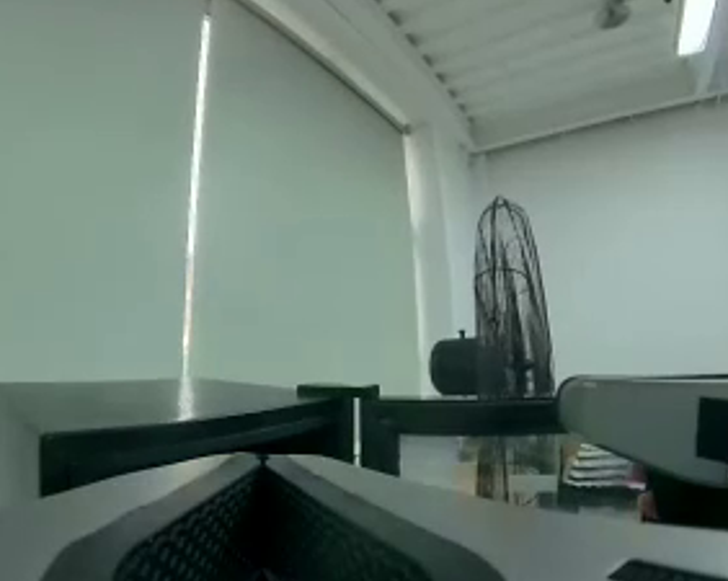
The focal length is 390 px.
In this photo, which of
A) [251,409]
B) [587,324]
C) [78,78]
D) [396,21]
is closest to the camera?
[251,409]

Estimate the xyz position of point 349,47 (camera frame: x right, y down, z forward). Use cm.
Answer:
(-2.6, -134.5, 196.0)

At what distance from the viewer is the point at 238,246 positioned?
1.35 m

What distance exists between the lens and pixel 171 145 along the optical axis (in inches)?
43.87

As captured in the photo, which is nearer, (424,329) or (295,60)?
(295,60)

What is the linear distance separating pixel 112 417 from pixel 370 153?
225.9 cm

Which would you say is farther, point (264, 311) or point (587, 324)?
point (587, 324)

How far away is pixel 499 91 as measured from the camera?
2959 millimetres

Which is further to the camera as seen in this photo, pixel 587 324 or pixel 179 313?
pixel 587 324

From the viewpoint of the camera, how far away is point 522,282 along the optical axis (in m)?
0.71

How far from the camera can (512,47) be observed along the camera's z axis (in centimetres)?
244.2

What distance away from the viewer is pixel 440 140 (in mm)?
2890

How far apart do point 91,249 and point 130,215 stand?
0.535 feet

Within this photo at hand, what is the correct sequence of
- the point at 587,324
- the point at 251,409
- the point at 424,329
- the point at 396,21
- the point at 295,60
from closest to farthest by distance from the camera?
the point at 251,409, the point at 295,60, the point at 396,21, the point at 424,329, the point at 587,324

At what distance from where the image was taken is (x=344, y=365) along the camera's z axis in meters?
1.88

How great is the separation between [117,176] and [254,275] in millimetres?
613

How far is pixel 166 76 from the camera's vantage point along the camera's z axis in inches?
43.38

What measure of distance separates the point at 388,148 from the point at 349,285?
113.4cm

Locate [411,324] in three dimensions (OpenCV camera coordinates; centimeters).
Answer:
(31.0, 21.7, 258.0)

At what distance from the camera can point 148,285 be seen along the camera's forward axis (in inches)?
40.38

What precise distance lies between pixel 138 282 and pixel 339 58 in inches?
67.67

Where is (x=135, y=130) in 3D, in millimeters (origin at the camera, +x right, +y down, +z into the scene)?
(-686, -499, 998)

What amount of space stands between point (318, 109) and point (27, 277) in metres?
1.60
